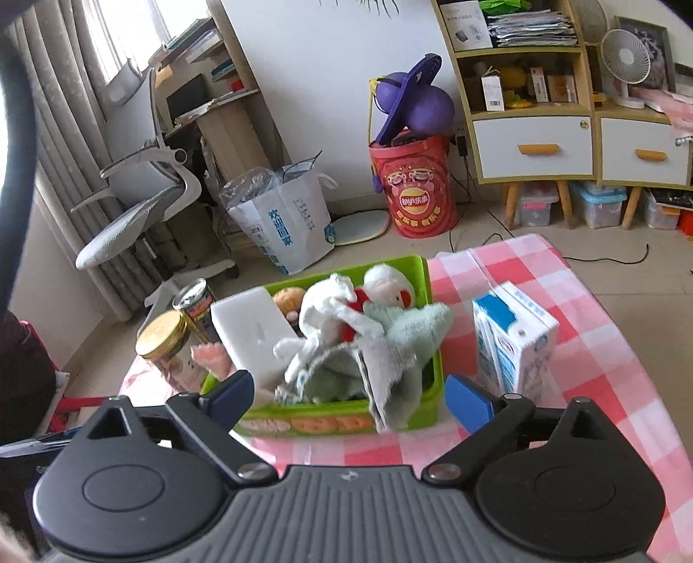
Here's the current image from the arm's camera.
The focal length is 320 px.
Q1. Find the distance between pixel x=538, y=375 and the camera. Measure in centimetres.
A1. 22 cm

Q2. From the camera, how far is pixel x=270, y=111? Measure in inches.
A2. 47 in

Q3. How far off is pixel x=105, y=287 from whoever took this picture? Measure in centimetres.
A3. 126 cm

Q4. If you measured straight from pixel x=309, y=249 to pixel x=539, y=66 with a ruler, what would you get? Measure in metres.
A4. 1.03 m

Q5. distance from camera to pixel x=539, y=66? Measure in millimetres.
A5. 648 mm

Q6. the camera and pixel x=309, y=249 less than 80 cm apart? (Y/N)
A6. N

